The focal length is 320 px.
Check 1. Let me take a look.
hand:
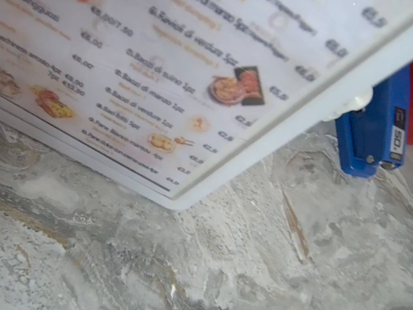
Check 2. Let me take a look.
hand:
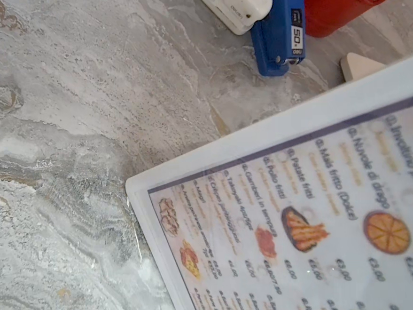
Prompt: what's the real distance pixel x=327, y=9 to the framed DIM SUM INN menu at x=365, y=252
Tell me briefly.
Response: Approximately 262 millimeters.

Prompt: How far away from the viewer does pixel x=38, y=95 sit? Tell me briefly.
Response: Close to 221 millimeters.

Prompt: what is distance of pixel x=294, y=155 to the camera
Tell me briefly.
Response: Its depth is about 157 millimeters.

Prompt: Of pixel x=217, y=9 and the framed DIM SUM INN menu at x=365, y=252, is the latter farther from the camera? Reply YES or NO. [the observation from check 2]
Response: NO

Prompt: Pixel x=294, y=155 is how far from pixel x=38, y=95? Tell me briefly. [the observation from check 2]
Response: Close to 184 millimeters.

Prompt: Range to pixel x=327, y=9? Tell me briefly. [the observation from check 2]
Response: 350 millimeters or so.

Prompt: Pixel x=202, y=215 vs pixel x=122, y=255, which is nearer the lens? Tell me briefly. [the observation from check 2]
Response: Pixel x=202, y=215 sits closer.

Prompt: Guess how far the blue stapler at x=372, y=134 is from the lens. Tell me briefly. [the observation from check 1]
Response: 296 millimeters from the camera.

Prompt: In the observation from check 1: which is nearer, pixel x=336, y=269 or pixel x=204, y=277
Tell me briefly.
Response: Pixel x=204, y=277 is in front.

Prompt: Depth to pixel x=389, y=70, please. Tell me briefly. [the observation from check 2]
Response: Depth: 130 millimeters.

